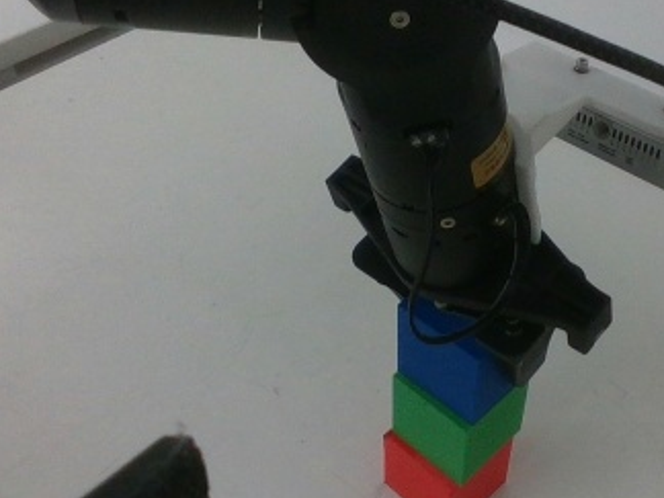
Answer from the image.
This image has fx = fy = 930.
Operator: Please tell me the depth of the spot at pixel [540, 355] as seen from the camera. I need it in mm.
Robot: ~420 millimetres
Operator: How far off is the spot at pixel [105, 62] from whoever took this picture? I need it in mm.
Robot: ~807 millimetres
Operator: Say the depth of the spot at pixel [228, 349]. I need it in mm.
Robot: ~597 millimetres
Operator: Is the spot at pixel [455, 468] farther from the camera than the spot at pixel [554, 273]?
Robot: Yes
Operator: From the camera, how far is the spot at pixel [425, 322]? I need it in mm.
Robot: ~414 millimetres
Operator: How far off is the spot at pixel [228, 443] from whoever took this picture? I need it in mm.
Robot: ~551 millimetres
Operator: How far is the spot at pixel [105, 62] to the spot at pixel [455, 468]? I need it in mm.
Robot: ~502 millimetres
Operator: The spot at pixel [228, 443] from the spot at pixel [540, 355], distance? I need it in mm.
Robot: ~213 millimetres
